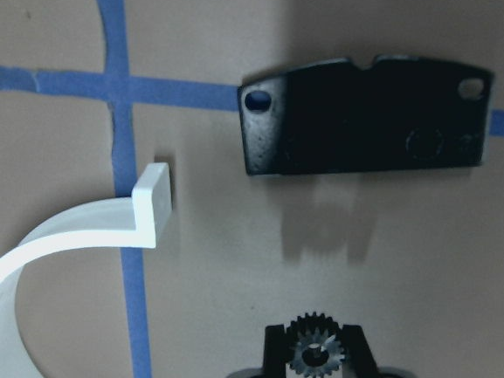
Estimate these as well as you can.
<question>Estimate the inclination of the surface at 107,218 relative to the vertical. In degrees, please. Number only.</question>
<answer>6</answer>
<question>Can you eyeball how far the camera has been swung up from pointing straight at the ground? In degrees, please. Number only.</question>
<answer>23</answer>
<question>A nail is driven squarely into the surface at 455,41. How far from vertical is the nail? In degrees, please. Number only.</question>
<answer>0</answer>
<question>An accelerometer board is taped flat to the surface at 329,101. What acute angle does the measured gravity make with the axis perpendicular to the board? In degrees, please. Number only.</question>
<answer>3</answer>
